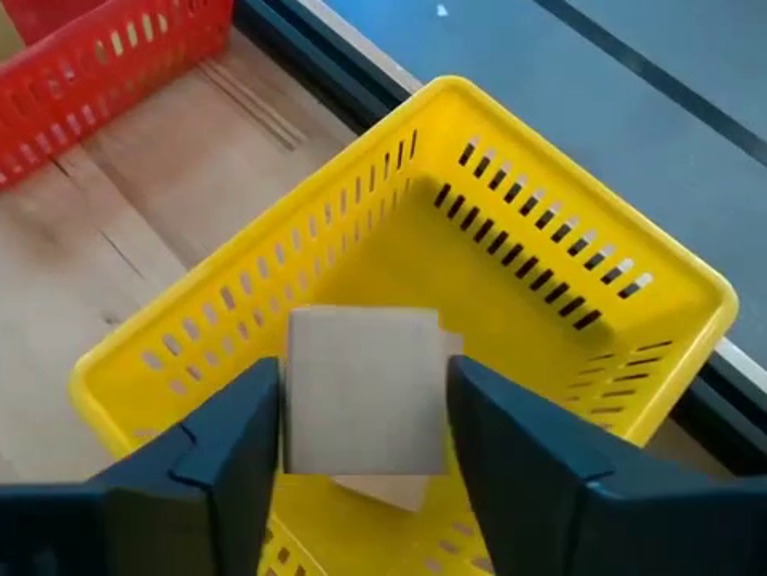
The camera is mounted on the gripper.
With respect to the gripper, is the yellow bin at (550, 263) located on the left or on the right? right
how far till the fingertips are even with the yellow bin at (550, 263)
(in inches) 3.2 inches
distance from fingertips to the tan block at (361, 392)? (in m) 0.013 meters
